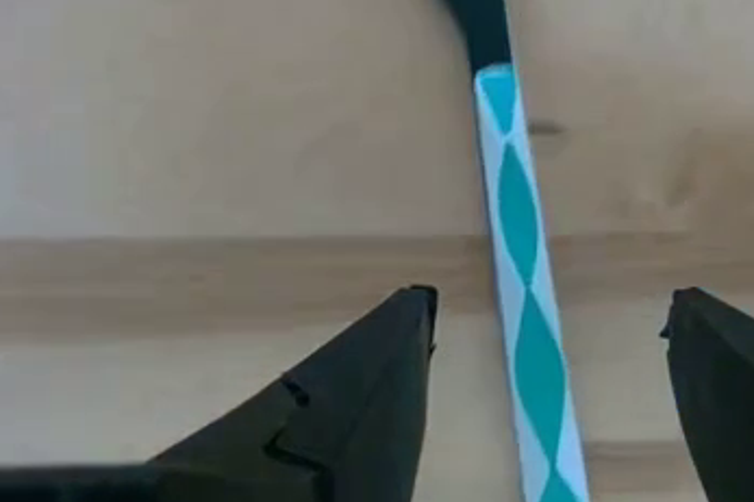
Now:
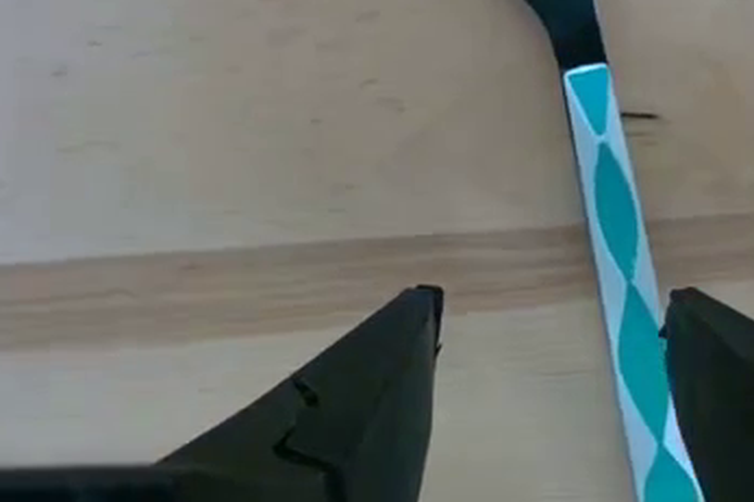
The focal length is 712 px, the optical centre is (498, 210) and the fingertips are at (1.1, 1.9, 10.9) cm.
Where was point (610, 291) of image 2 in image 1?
[509, 304]
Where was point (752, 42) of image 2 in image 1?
[650, 67]
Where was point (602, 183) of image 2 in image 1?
[506, 188]
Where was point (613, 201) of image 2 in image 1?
[516, 207]
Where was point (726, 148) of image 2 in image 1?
[622, 167]
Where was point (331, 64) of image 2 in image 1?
[248, 52]
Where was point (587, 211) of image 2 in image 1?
[491, 218]
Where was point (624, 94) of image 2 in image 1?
[530, 106]
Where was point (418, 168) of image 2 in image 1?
[324, 166]
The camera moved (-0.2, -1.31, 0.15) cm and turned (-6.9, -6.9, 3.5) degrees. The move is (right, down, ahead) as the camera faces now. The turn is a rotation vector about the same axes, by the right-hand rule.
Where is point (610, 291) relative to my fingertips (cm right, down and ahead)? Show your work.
Match in image 1: (509, 304)
Lens distortion: small
Corrected for the turn = (509, 304) rotated by (6.9, 6.9, -3.5) degrees = (598, 215)
Shift in y = 215 - 291 = -76 px
Pixels from centre = 215 - 210 = 5 px
Depth = (focal length × move down - pixels from centre × move ahead) / shift = (712 × (-1.31) - 5 × 0.15) / (-76) = (-932.72 - 0.75) / (-76) = -933.47 / (-76) = 12.3 cm
Right of the camera = (x - centre x) × depth / focal length = (610 - 498) × 12.3 / 712 = 1.9 cm
Down from the camera = (y - centre y) × depth / focal length = (291 - 210) × 12.3 / 712 = 1.4 cm
From the fingertips = (right, down, depth) - fingertips = (1.9, 1.4, 12.3) - (1.1, 1.9, 10.9) = (0.8, -0.5, 1.4) cm
Between the fingers? maybe
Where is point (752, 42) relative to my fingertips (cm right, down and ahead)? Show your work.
Match in image 1: (650, 67)
Lens distortion: small
Corrected for the turn = (650, 67) rotated by (6.9, 6.9, -3.5) degrees = (737, -44)
Shift in y = -44 - 42 = -86 px
Pixels from centre = -44 - 210 = -254 px
Depth = (focal length × move down - pixels from centre × move ahead) / shift = (712 × (-1.31) - (-254) × 0.15) / (-86) = (-932.72 - (-38.1)) / (-86) = -894.62 / (-86) = 10.4 cm
Right of the camera = (x - centre x) × depth / focal length = (752 - 498) × 10.4 / 712 = 3.7 cm
Down from the camera = (y - centre y) × depth / focal length = (42 - 210) × 10.4 / 712 = -2.5 cm
From the fingertips = (right, down, depth) - fingertips = (3.7, -2.5, 10.4) - (1.1, 1.9, 10.9) = (2.6, -4.4, -0.5) cm
Between the fingers? no
